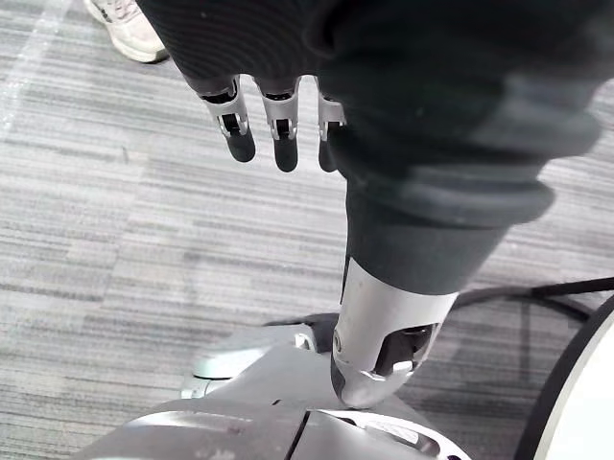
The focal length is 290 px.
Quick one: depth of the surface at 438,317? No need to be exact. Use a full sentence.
The camera sees the surface at 438,317 at a depth of 8cm.
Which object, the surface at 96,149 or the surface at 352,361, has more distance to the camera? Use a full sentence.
Of the pair the surface at 96,149 and the surface at 352,361, the one farther out is the surface at 96,149.
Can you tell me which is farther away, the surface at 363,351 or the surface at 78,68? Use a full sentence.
Measured from the camera, the farther of the surface at 363,351 and the surface at 78,68 is the surface at 78,68.
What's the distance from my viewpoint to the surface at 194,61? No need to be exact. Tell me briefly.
The surface at 194,61 appears at a camera distance of 9cm.
